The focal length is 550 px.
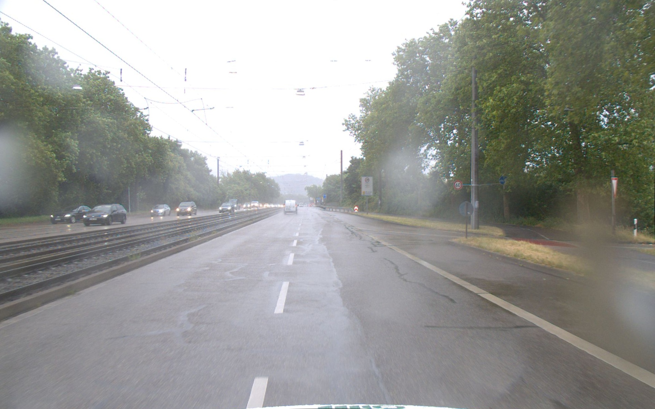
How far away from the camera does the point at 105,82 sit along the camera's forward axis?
68.9 meters

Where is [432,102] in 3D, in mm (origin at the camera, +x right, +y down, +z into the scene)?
(8269, -7822, 45856)

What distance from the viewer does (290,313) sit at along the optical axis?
7745 millimetres

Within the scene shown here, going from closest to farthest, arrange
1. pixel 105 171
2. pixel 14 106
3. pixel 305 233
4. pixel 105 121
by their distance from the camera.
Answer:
pixel 305 233
pixel 14 106
pixel 105 121
pixel 105 171

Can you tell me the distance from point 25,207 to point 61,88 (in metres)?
12.4

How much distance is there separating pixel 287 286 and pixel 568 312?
4.61m

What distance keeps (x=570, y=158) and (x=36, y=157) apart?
40791 millimetres

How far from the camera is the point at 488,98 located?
33.2 meters

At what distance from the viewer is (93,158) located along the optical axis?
5928cm

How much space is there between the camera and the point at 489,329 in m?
6.70

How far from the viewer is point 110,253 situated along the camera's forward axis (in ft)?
55.8

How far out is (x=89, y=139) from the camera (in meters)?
61.2

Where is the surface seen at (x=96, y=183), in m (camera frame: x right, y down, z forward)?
(-29.46, -2.12, 68.74)

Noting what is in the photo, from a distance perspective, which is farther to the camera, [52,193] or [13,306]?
[52,193]

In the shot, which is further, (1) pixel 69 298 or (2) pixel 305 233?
(2) pixel 305 233

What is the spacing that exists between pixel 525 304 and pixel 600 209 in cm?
3345

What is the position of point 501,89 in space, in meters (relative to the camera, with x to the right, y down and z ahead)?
(9.39, -5.93, 30.70)

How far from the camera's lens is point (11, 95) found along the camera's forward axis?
4561cm

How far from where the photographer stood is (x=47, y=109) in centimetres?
4994

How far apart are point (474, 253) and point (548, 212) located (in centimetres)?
2917

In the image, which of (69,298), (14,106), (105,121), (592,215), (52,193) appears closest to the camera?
(69,298)

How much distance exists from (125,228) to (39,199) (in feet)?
117

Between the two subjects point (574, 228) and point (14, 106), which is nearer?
point (574, 228)
